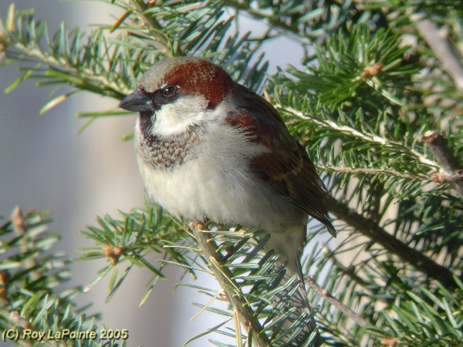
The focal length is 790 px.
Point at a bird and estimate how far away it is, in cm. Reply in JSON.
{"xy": [225, 156], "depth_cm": 37.8}
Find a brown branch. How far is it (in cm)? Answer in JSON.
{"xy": [391, 243], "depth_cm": 34.6}
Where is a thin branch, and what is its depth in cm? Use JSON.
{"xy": [359, 135], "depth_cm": 32.9}
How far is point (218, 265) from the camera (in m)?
0.30
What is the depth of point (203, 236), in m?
0.32
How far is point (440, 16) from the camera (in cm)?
30.7
